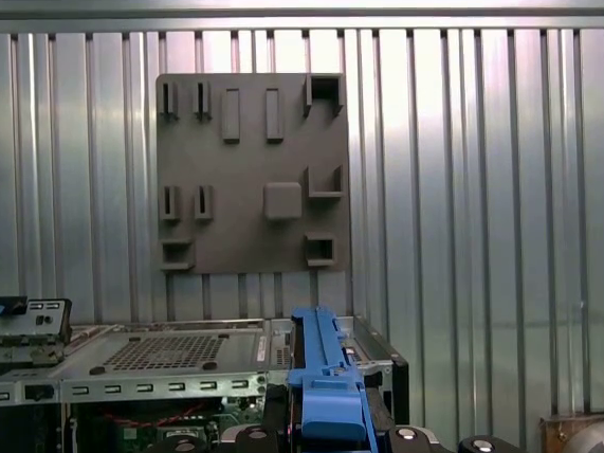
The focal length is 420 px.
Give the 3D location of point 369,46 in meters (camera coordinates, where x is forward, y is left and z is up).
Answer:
(0.472, -0.076, 0.204)

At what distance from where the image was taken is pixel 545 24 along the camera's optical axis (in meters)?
0.484

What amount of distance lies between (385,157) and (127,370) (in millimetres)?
335

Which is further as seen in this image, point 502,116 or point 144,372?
point 502,116

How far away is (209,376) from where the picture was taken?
0.290m

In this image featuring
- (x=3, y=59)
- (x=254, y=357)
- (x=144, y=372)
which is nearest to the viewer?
(x=144, y=372)

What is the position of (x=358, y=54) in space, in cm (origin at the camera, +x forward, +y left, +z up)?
(47.2, -6.3, 19.4)

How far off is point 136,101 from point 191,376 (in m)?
0.310

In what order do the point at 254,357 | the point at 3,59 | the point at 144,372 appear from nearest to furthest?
the point at 144,372 → the point at 254,357 → the point at 3,59

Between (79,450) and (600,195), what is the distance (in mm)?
614

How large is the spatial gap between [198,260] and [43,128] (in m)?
0.221

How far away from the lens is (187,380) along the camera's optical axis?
289 mm

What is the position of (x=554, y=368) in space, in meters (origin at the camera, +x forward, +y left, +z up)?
(0.490, -0.298, -0.168)

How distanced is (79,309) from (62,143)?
182mm

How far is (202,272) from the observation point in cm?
45.3

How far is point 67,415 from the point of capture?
1.396 ft

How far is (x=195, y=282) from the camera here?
0.459 meters

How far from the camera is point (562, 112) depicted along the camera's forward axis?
1.605 ft

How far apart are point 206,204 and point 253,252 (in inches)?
2.84

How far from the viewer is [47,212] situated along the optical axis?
17.66 inches

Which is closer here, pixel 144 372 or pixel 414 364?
pixel 144 372

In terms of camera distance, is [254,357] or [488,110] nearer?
[254,357]

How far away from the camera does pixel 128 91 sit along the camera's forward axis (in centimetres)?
45.4
